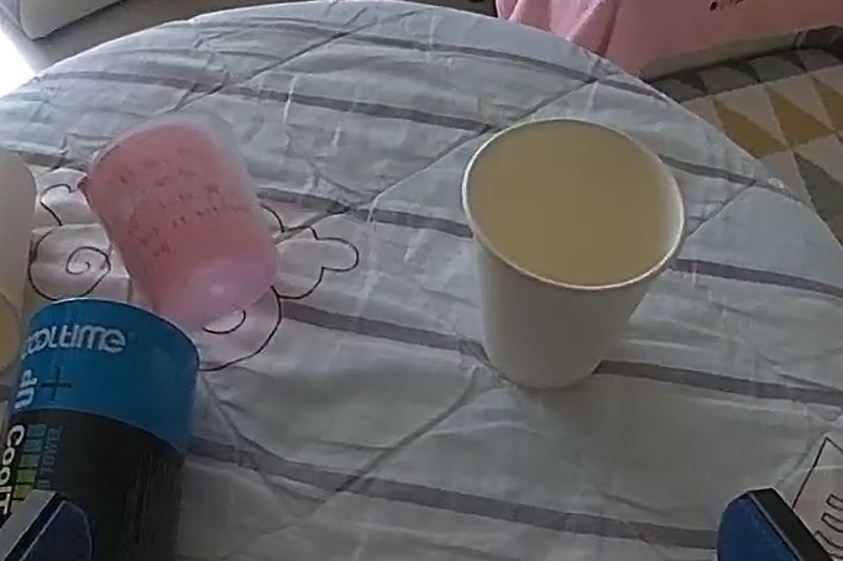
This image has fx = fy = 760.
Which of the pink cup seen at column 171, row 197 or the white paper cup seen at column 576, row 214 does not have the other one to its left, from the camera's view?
the pink cup
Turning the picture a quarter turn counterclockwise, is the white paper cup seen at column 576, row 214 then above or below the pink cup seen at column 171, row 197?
above
